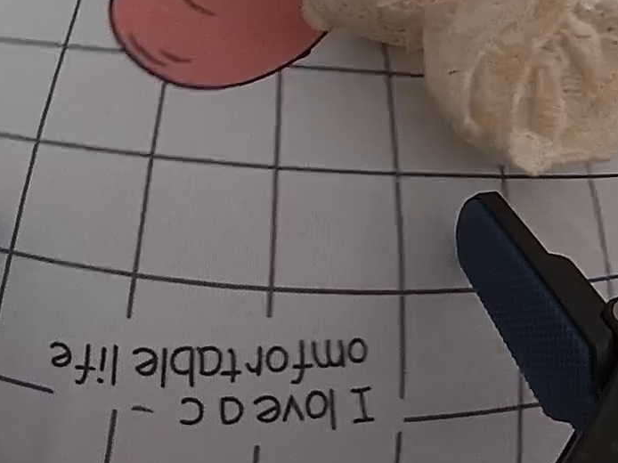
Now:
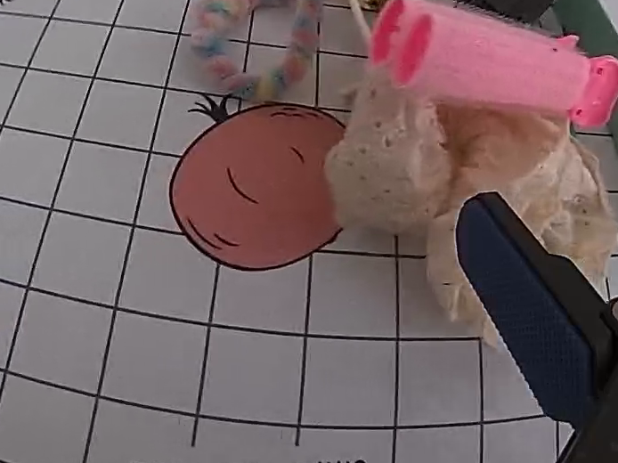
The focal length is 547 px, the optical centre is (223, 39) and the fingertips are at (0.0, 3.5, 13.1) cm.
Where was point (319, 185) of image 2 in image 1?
out of view
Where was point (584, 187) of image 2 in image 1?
out of view
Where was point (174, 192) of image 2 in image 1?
[114, 8]
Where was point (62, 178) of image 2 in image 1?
out of view
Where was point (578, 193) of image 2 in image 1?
[600, 3]
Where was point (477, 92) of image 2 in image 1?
out of view
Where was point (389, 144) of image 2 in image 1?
out of view
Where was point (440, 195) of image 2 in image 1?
out of view
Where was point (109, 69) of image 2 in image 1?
out of view
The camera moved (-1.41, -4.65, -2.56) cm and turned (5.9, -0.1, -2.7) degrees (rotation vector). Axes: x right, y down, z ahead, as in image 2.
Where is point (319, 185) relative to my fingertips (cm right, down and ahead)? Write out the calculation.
In image 1: out of view, so can't triangulate
Depth by eye ≈ 18.3 cm
Right of the camera ≈ 3.3 cm
Down from the camera ≈ 5.1 cm
Offset = (right, down, depth) − fingertips = (3.3, 5.1, 18.3) − (0.0, 3.5, 13.1) = (3.3, 1.6, 5.2) cm
Between the fingers? no
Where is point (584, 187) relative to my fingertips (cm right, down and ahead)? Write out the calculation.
In image 1: out of view, so can't triangulate
Depth by eye ≈ 16.0 cm
Right of the camera ≈ 13.0 cm
Down from the camera ≈ 5.3 cm
Offset = (right, down, depth) − fingertips = (13.0, 5.3, 16.0) − (0.0, 3.5, 13.1) = (13.0, 1.8, 2.9) cm
Between the fingers? no
